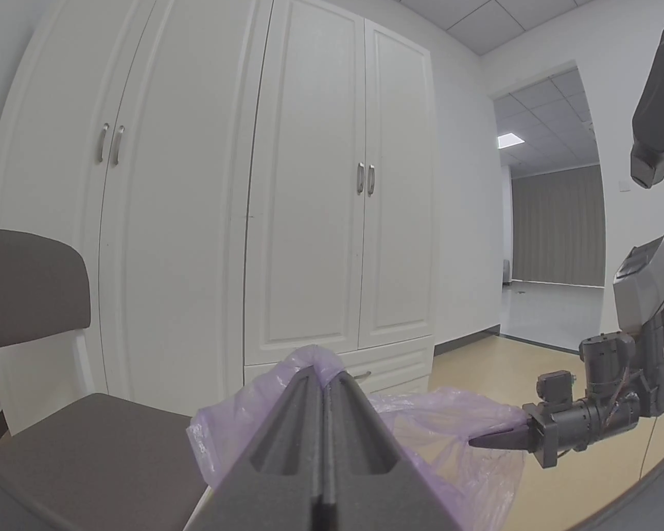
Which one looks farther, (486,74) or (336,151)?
(486,74)

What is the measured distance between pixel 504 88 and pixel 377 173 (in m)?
2.413

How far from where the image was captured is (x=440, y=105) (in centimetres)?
185.4

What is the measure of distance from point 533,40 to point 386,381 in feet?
10.255

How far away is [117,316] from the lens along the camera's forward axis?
22.75 inches

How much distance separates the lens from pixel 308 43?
2.456 ft

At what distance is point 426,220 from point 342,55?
28.78 inches

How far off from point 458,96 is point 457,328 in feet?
6.650

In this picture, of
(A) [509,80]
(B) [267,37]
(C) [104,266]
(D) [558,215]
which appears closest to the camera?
(C) [104,266]

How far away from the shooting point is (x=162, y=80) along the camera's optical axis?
1.834ft

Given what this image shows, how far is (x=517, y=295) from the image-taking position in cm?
472.7

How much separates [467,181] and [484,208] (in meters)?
0.329

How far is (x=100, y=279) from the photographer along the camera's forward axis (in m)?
0.551

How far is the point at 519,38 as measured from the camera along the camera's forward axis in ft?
5.706

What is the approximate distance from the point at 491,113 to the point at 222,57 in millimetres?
2745

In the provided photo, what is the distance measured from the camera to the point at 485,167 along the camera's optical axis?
2.178 meters

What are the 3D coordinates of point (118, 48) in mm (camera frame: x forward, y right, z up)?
(476, -620, 612)

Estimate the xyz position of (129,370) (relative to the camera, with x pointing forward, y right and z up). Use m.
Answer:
(0.600, -0.549, -0.305)

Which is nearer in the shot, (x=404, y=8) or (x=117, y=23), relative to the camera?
(x=117, y=23)

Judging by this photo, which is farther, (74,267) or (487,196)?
(487,196)

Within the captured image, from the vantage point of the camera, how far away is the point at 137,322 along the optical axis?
23.84 inches

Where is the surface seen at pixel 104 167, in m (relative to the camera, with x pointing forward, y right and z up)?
(0.524, -0.592, 0.241)

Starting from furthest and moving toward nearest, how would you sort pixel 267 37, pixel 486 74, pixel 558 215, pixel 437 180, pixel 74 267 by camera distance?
pixel 558 215 → pixel 486 74 → pixel 437 180 → pixel 267 37 → pixel 74 267
